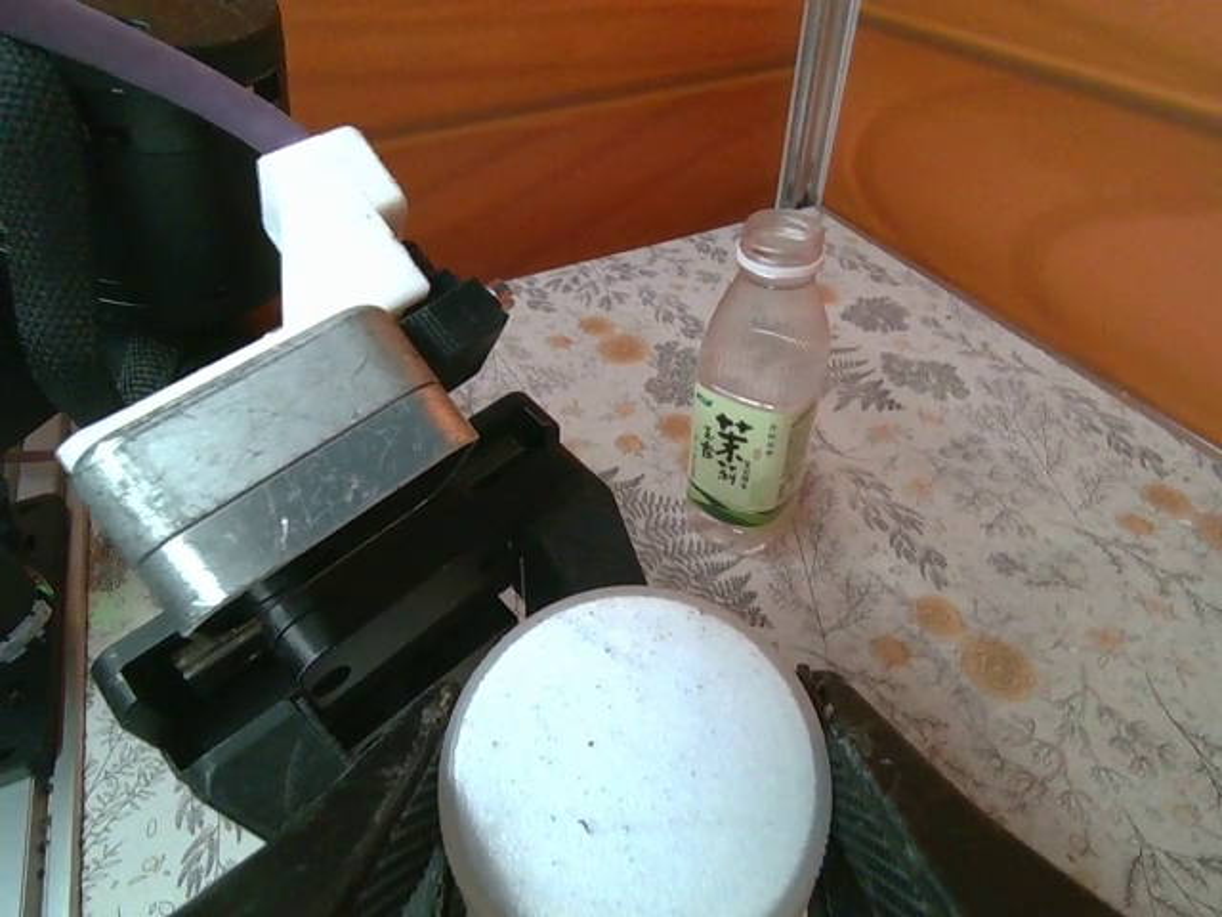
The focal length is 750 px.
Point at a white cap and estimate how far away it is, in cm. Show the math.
Pixel: (634, 755)
Edges: (442, 751), (825, 751)
Size in the image = 825 - 442 = 383 px
Physical size ~ 3.9 cm
Depth = focal length * physical size / size in the image = 750 * 3.9 / 383 = 7.6 cm
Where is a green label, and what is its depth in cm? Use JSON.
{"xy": [747, 457], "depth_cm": 39.2}
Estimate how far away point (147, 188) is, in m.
0.135
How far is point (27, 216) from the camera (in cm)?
12.5
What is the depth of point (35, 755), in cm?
34.6
